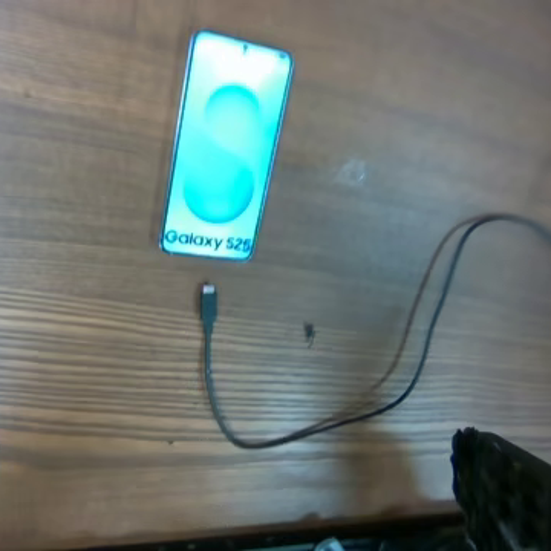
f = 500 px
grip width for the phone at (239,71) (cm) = 6.9
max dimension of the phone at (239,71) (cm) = 14.4
